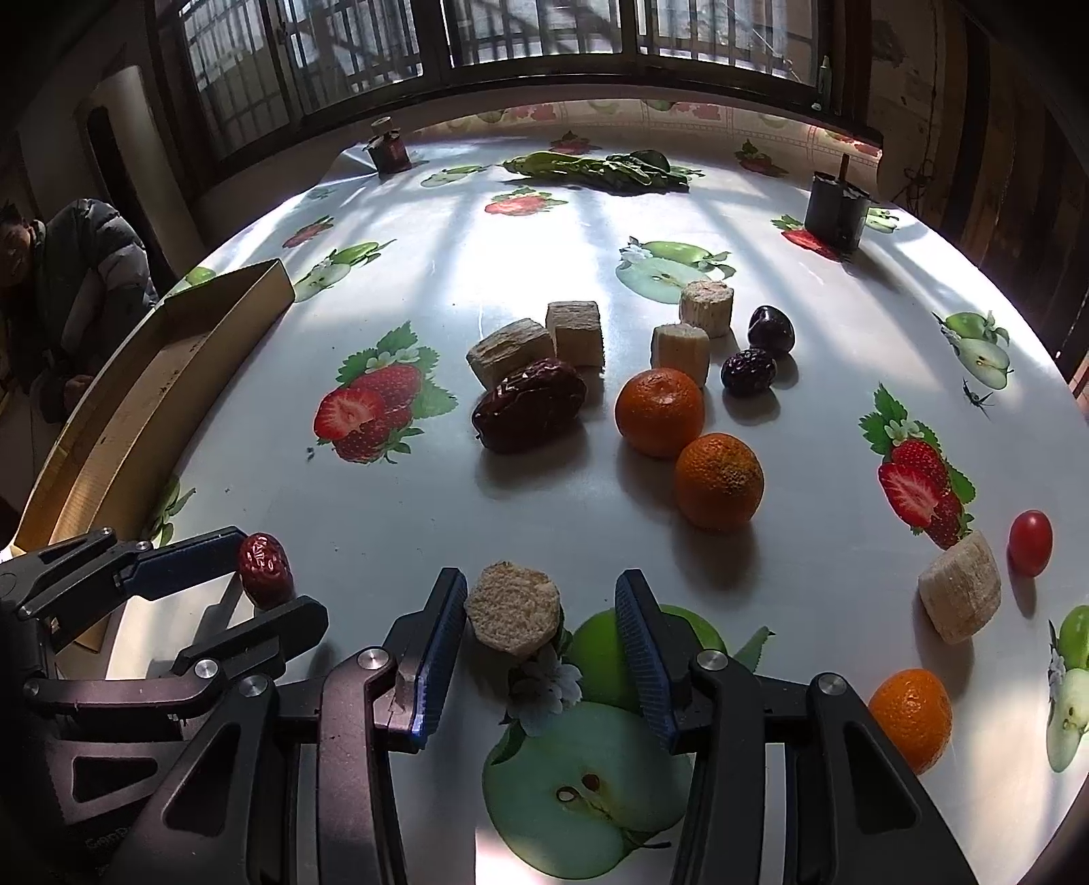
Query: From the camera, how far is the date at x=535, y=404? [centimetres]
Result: about 14.8cm
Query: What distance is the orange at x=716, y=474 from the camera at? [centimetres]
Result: about 11.8cm
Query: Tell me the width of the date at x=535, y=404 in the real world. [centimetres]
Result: about 2.8cm
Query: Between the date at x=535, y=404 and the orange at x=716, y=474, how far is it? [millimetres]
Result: about 67mm
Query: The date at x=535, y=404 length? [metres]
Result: about 0.043m
